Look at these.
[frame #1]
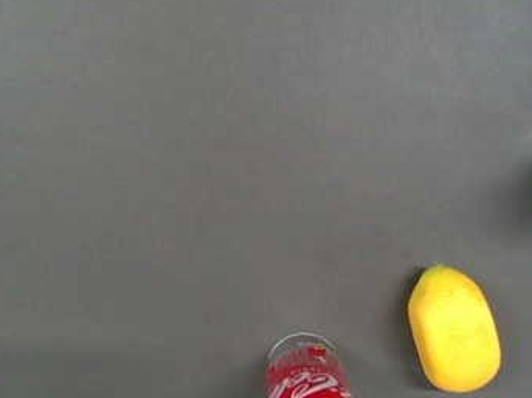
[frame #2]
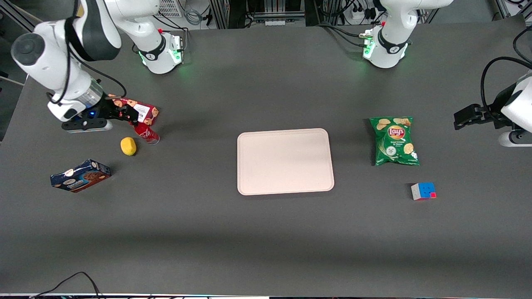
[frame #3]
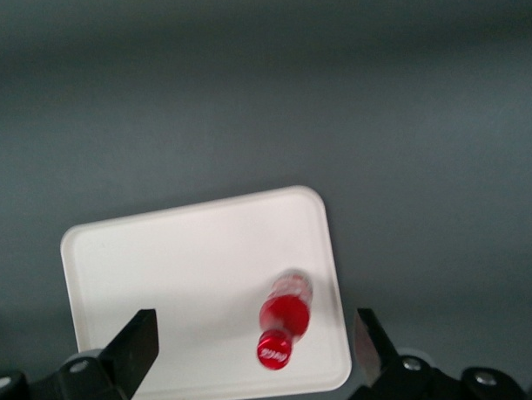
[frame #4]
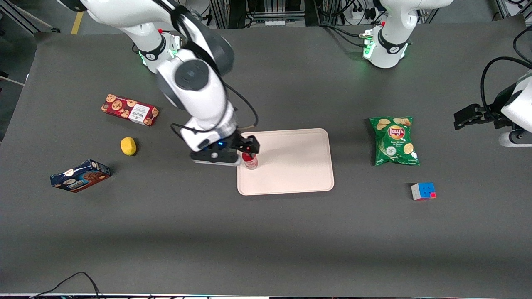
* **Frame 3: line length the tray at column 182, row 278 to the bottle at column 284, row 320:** 207 millimeters.
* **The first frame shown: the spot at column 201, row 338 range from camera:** 407 millimeters.
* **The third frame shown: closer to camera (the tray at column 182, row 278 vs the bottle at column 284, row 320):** The bottle.
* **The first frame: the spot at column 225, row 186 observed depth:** 405 millimeters.
